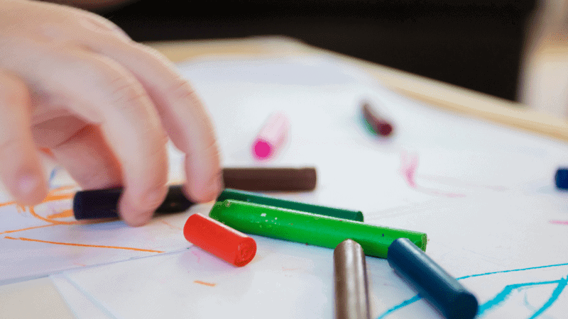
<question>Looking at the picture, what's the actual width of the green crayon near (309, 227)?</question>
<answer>0.010 m</answer>
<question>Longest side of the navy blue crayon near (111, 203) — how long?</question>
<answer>Estimated 0.042 m.</answer>
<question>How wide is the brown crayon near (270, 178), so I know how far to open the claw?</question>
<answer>roughly 0.010 m</answer>
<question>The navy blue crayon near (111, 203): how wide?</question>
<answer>Something like 0.010 m.</answer>
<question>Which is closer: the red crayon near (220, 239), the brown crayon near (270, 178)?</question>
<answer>It looks like the red crayon is nearer.</answer>
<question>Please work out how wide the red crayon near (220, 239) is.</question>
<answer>Roughly 0.010 m.</answer>
